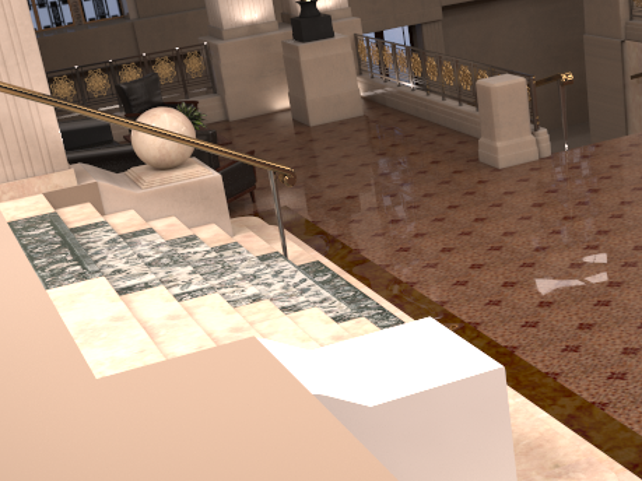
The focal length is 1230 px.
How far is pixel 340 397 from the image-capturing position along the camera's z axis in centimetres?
533

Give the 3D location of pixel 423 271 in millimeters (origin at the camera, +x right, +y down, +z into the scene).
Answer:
(786, 241, 9512)

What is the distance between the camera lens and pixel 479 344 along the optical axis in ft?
26.1

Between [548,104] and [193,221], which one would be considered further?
[548,104]

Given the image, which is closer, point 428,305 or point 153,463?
point 153,463

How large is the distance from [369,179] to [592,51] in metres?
7.60

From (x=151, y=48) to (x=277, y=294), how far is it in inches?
595

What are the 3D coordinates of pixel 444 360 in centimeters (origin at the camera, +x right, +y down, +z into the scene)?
(57, 56, 573)

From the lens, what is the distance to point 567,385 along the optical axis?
7.15m

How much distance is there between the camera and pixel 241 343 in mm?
5917

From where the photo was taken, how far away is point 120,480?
472 centimetres

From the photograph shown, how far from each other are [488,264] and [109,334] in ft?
12.8

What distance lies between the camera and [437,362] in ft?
18.7

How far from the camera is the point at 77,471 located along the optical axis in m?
4.86

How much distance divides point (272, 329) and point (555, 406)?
1691 mm

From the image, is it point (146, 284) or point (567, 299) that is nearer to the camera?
point (146, 284)

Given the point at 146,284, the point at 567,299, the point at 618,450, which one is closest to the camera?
the point at 618,450

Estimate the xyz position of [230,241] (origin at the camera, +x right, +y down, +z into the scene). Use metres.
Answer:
(-0.68, 0.02, 9.48)

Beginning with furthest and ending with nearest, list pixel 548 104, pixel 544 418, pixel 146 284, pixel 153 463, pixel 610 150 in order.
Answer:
pixel 548 104, pixel 610 150, pixel 146 284, pixel 544 418, pixel 153 463

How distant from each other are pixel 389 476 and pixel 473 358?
1.41 m

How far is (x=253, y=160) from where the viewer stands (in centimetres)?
937

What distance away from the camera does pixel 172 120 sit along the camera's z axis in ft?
32.8

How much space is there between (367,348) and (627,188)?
5519mm
